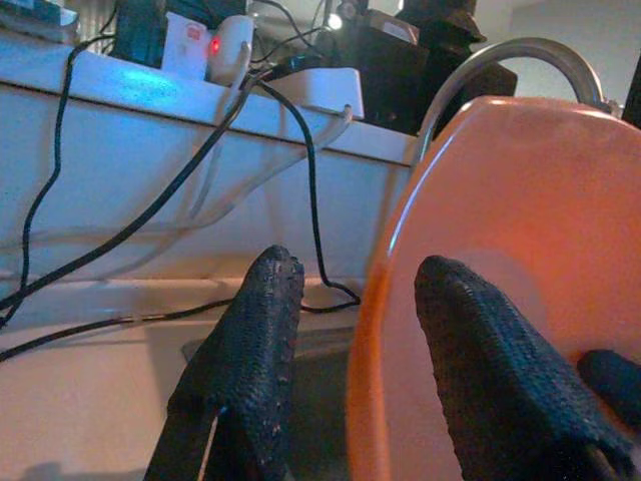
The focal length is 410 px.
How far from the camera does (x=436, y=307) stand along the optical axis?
8.8 centimetres

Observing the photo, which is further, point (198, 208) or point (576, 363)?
point (198, 208)

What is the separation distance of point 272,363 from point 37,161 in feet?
1.165

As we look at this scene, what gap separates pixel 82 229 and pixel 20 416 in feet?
0.531

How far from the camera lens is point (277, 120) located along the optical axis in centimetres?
40.5

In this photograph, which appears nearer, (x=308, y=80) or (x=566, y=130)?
(x=566, y=130)

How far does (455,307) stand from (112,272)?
1.263 feet

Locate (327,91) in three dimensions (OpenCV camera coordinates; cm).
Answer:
(0.5, -15.3, 40.5)

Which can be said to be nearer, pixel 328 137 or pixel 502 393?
pixel 502 393

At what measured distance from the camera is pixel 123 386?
12.13 inches

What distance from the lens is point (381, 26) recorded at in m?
0.566

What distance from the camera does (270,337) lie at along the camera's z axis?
0.224 feet

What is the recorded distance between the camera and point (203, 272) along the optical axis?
0.439 metres

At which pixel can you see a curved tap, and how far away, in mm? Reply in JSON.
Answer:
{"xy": [521, 51], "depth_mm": 376}

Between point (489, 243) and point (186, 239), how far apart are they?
0.326 m

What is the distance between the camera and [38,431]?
0.253 metres

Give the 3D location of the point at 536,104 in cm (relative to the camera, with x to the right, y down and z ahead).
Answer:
(7.9, -5.2, 14.9)

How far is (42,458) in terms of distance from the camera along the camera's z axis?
0.769 ft
